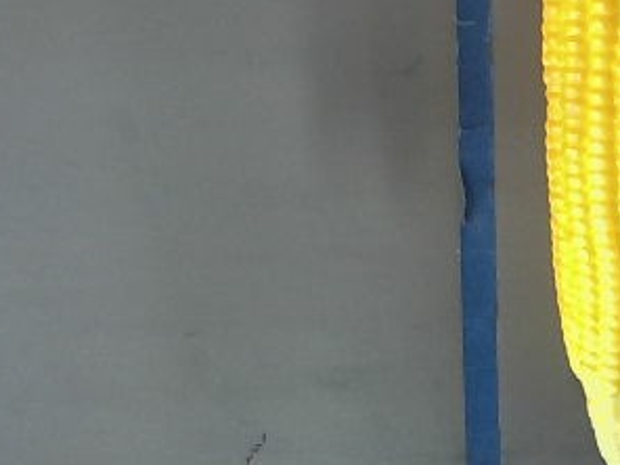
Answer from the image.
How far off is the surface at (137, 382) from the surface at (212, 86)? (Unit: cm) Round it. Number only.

9

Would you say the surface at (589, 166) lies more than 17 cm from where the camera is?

Yep

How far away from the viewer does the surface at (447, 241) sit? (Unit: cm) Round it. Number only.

28

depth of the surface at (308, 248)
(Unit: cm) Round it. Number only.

28

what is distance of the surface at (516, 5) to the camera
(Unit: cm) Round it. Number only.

26

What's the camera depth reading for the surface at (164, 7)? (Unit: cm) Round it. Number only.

27

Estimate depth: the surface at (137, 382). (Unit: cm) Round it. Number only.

30

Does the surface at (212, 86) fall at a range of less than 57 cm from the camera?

Yep

